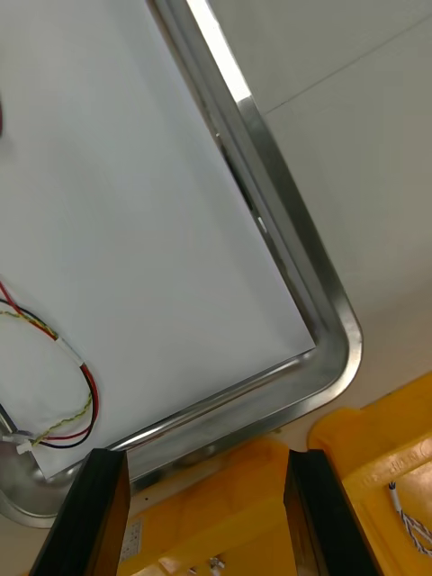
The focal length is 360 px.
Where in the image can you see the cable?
[95,397]

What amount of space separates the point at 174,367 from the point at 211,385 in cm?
2.9

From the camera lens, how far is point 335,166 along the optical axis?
224 millimetres

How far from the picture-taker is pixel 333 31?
21.0 centimetres

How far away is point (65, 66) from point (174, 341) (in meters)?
0.181

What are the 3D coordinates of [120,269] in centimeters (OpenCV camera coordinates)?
(-5.7, -1.2, 22.9)

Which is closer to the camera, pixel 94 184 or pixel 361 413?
pixel 94 184

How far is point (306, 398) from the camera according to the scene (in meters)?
0.215

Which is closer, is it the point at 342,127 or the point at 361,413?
the point at 342,127

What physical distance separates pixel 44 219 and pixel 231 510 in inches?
8.11

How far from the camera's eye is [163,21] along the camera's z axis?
0.668ft

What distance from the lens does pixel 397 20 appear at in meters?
0.210

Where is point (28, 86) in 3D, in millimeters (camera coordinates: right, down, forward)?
(-107, -120, 209)

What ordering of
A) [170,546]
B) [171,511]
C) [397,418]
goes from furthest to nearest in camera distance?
1. [171,511]
2. [397,418]
3. [170,546]

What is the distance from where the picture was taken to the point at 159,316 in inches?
9.25

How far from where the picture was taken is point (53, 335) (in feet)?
0.770

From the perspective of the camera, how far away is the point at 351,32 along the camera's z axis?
0.691ft

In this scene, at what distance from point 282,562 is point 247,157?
0.296 meters
